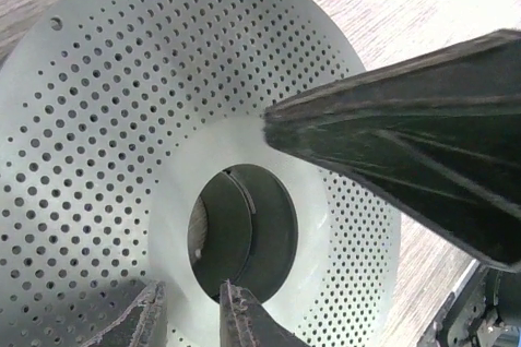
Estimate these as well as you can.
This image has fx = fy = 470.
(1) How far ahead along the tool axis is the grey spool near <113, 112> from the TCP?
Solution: About 1.4 in, forward only.
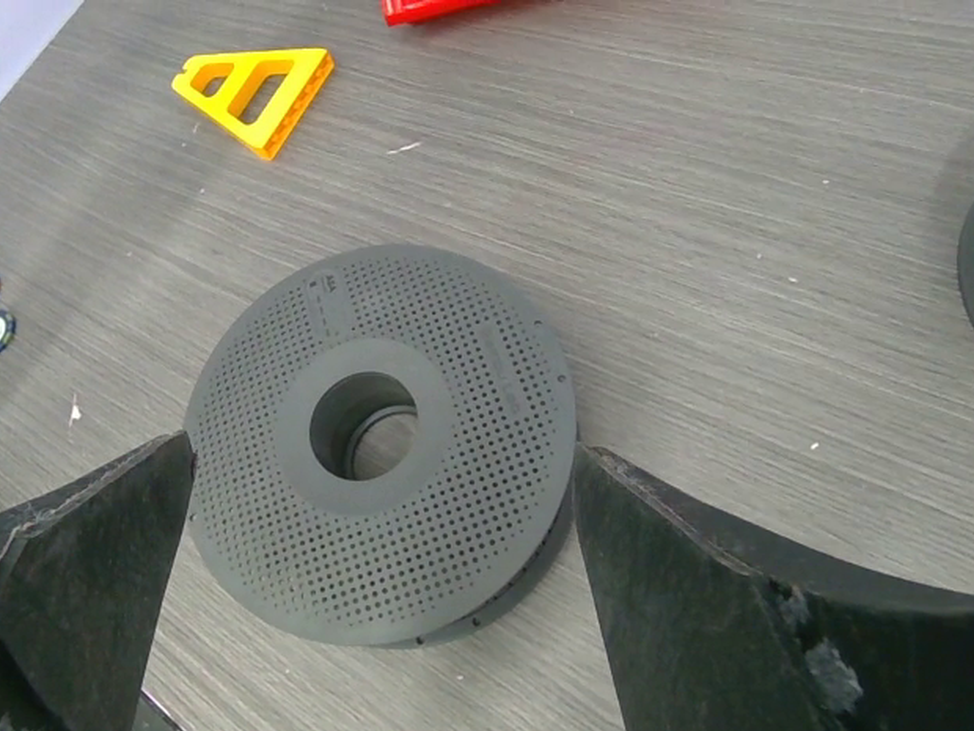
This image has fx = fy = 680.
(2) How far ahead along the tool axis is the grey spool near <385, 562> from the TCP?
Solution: About 1.8 in, forward only.
